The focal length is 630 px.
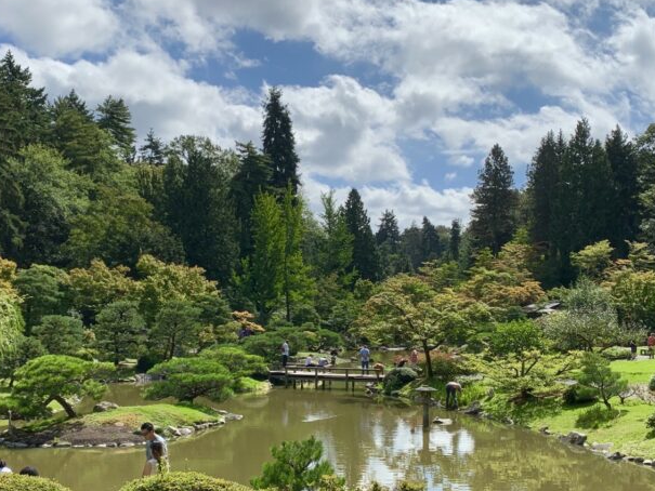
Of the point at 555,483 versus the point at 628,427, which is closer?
the point at 555,483

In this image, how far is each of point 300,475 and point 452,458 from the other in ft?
24.6

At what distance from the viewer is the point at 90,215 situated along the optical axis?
1575 inches

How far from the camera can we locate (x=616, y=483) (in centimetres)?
1205

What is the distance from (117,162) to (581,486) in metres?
48.6

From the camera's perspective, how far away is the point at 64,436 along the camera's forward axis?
14.9m

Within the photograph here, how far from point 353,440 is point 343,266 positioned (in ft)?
109

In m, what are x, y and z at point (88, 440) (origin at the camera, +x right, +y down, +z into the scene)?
(-5.83, 4.76, 14.78)

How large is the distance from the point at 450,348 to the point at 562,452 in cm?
1214

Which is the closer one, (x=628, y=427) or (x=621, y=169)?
(x=628, y=427)

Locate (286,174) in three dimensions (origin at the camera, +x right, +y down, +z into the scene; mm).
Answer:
(-3406, -5685, 52069)

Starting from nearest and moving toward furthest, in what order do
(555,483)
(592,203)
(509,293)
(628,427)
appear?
(555,483) < (628,427) < (509,293) < (592,203)

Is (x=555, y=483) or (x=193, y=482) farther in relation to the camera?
(x=555, y=483)

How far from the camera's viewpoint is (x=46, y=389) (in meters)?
15.5

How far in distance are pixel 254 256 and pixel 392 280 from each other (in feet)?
31.2

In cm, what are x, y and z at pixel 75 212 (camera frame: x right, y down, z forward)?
(-1694, -217, 4199)

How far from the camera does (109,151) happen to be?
5387cm

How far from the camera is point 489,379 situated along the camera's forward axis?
2232cm

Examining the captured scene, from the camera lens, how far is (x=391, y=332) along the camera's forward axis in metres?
25.6

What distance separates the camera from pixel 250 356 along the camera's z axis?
79.4 feet

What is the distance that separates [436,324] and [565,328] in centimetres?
552

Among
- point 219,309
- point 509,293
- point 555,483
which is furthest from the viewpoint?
point 509,293

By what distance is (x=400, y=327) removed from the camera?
25.3m
